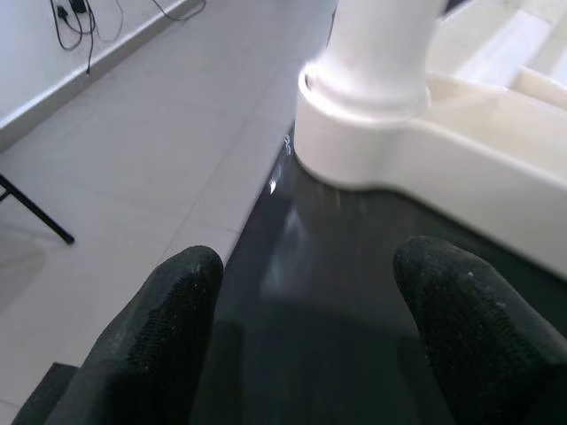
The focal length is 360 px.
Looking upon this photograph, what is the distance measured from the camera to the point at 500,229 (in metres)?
0.170

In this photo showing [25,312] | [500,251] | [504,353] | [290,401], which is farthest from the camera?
[25,312]

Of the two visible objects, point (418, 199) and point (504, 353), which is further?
point (418, 199)

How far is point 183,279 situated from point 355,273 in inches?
3.58

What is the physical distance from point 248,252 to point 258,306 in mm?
27

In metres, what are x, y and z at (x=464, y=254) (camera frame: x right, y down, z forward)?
(0.039, 0.010, 0.081)

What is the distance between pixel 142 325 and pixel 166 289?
1.0cm

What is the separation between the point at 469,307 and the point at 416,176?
121 millimetres

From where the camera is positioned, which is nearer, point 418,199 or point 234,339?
point 234,339

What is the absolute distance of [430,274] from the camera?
0.082m

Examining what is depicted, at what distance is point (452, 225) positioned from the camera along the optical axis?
0.580 feet

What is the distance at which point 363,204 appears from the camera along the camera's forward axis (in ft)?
0.588

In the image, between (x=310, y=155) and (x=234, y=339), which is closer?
(x=234, y=339)

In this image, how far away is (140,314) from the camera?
2.68 inches

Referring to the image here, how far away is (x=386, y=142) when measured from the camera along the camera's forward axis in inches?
6.98

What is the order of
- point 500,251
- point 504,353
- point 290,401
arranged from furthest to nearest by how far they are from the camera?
point 500,251, point 290,401, point 504,353

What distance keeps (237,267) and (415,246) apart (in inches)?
3.15

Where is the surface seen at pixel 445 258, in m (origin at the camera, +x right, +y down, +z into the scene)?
(0.035, 0.010, 0.081)

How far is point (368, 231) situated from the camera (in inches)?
6.71

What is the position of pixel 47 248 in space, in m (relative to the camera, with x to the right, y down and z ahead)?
(-0.612, 0.091, 0.908)

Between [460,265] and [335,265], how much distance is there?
3.19 inches

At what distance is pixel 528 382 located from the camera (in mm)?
57

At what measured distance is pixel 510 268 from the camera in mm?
164
